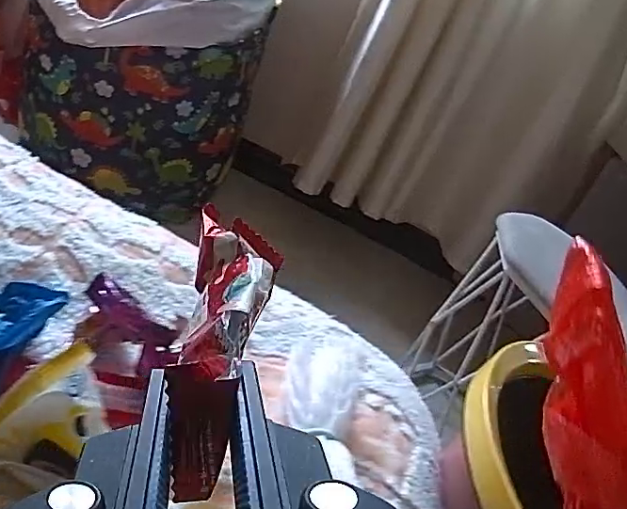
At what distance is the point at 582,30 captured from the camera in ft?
3.745

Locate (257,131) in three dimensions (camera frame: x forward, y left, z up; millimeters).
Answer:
(1488, 141, 322)

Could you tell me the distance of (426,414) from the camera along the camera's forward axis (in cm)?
40.1

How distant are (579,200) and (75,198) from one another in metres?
1.365

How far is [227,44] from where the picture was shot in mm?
1046

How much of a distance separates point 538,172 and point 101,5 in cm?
103.7

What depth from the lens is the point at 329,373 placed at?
31.2 cm

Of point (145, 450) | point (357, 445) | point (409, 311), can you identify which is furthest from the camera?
point (409, 311)

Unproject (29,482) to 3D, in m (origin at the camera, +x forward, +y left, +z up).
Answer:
(0.203, 0.112, -0.095)

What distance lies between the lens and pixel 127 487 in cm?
7.9

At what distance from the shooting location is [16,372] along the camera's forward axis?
219mm

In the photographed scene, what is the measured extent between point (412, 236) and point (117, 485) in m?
1.510

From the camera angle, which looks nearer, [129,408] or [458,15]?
[129,408]

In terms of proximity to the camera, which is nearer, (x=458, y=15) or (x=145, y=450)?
(x=145, y=450)

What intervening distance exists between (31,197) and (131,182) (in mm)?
871

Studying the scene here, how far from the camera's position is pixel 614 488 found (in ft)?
0.437

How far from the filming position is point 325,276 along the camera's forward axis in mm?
1376
